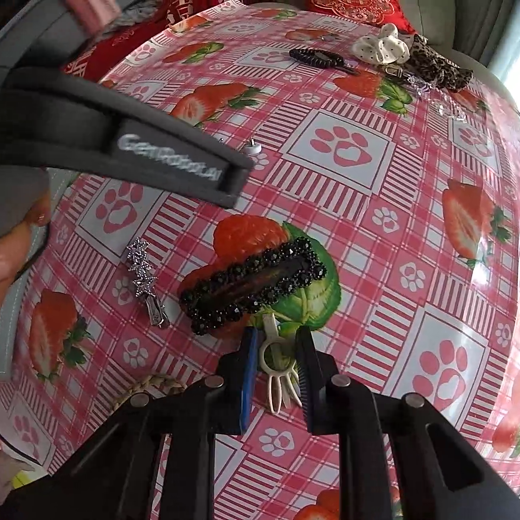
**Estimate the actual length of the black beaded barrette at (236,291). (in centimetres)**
It's about 7.9 centimeters long.

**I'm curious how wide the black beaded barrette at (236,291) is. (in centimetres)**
About 2.6 centimeters across.

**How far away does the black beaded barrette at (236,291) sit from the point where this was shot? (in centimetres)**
About 12.7 centimeters.

